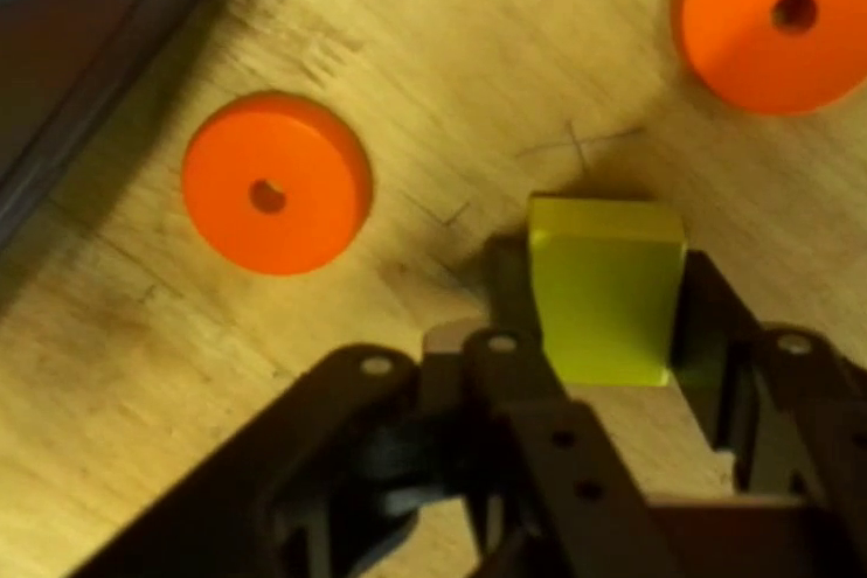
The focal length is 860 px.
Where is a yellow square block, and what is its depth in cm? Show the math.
Position in the image: (608, 296)
Edge pixels: (607, 200), (607, 385)
Apparent size = 385 − 200 = 185 px
Physical size ≈ 3.6 cm
Distance = focal length × physical size / apparent size = 860 × 3.6 / 185 = 16.7 cm
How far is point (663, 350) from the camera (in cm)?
16.1
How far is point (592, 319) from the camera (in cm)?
16.0
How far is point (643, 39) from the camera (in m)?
0.154
